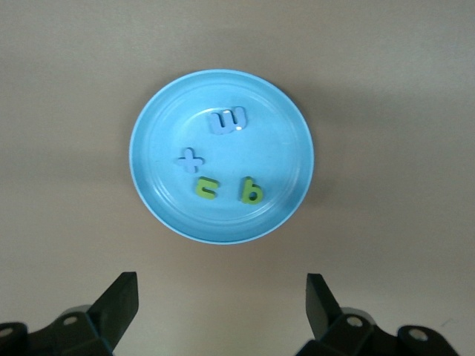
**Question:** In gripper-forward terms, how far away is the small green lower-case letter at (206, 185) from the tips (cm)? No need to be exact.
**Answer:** 18 centimeters

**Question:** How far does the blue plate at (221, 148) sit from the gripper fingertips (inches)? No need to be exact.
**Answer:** 8 inches

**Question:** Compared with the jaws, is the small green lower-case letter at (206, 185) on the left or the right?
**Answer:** left

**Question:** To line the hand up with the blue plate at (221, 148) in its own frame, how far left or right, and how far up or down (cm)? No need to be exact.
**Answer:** left 1 centimeter, then up 8 centimeters

